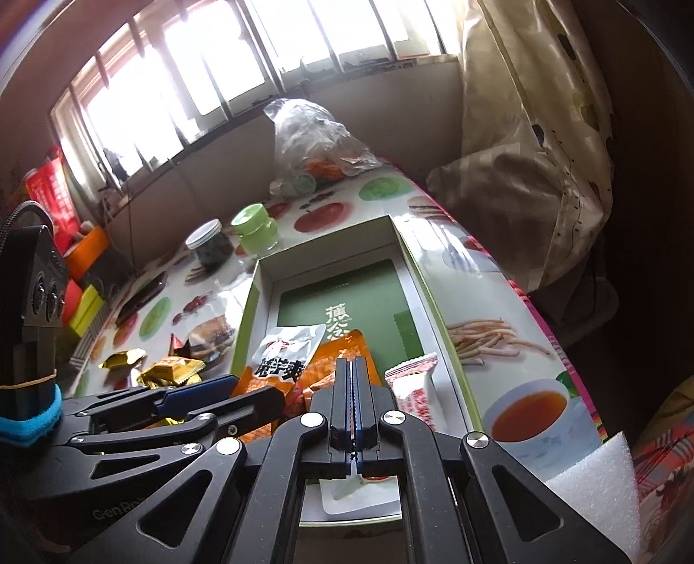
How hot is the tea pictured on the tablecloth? Can't tell; it's only a printed picture.
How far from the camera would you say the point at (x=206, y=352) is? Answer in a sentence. I'd estimate 25.8 centimetres.
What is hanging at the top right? It's a pale curtain with a pattern on it.
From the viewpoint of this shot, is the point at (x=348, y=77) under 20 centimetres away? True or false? False
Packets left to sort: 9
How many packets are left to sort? There are 9 packets left to sort.
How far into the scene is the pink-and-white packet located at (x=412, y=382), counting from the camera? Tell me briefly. Depth: 14.3 centimetres.
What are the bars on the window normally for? Keeping the window secure.
